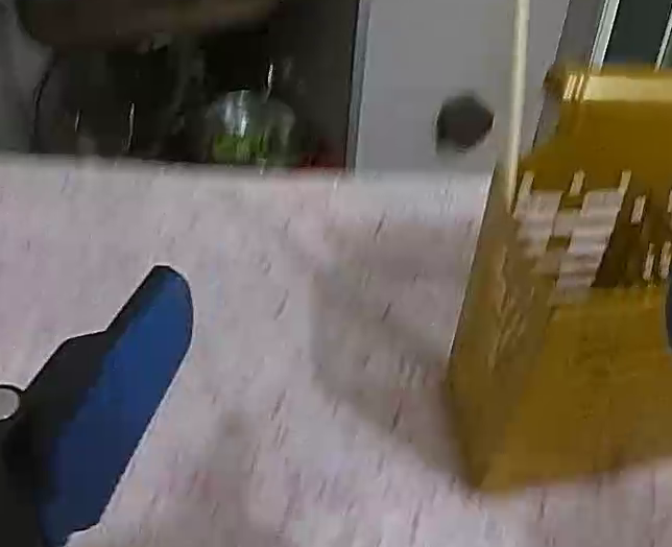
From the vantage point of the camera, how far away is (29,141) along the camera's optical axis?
4.335 ft

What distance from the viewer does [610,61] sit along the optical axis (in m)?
1.290

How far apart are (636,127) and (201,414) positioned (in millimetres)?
224

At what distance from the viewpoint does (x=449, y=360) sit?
0.298 m

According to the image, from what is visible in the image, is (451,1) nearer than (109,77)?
Yes

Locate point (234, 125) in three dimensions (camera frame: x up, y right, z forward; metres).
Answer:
(0.269, -0.193, 1.176)

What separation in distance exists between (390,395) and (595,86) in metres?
0.170

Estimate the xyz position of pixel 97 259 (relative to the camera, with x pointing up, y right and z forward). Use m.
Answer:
(0.002, -0.137, 0.355)

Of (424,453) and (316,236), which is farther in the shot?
(316,236)

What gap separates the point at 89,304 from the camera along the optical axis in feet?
1.085

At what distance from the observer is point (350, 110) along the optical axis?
103.9 centimetres

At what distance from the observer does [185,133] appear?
46.70 inches

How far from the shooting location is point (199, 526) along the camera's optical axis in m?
0.252

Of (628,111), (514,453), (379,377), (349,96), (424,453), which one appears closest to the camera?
(628,111)

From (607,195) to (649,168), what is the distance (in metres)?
0.021

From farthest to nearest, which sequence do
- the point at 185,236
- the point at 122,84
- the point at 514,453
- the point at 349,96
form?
the point at 122,84
the point at 349,96
the point at 185,236
the point at 514,453

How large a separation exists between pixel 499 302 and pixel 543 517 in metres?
0.108

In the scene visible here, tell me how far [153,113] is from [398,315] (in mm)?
997

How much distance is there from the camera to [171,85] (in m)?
1.120

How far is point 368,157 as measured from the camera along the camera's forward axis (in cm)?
118.3

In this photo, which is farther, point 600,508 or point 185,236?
point 185,236

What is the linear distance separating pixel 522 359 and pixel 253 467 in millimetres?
132

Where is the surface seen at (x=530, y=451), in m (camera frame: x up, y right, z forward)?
(-0.073, 0.072, 0.240)
